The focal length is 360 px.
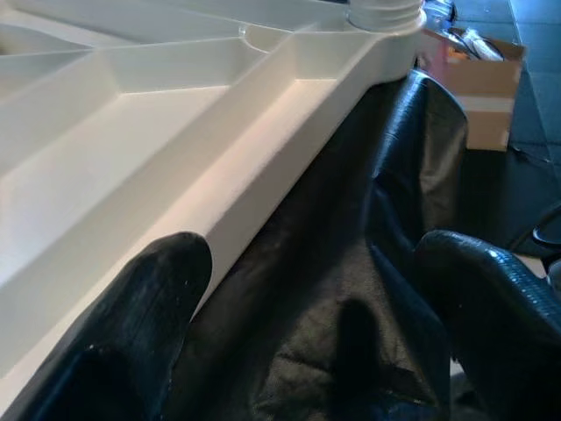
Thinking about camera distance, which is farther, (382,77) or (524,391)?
(382,77)

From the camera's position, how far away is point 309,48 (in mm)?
216

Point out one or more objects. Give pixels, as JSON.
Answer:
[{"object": "cardboard box", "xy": [478, 87]}]

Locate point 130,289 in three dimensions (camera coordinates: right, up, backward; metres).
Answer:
(-0.029, -0.015, -0.066)

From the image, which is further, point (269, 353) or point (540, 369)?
point (269, 353)

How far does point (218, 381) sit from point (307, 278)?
0.053 metres

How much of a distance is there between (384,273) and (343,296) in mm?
20

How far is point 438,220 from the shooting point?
21.3 cm

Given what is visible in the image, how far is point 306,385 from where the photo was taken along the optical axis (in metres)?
0.127

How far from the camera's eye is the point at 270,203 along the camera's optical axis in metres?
0.169

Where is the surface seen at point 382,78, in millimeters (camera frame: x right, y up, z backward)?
(63, 84, -232)

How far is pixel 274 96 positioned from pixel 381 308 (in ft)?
0.432

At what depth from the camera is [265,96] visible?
19.9 centimetres

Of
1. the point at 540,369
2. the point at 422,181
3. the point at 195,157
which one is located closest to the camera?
the point at 540,369

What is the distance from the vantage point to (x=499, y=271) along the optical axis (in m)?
0.070

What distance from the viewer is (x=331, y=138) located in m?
0.210

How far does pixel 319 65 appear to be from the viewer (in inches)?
8.73

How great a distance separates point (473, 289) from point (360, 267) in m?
0.074
